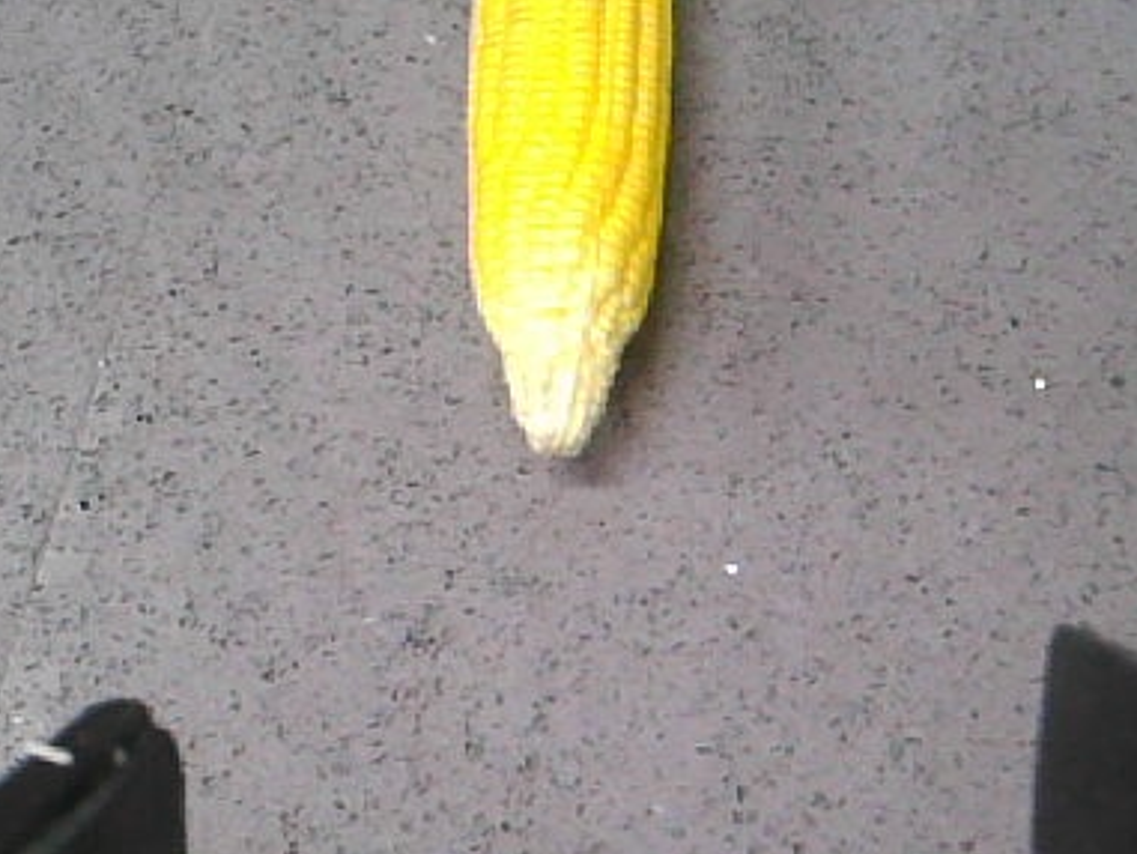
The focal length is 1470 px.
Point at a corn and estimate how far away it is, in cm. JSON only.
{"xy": [571, 70], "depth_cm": 33.9}
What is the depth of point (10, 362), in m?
0.348
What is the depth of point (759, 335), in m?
0.350
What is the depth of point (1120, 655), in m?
0.301
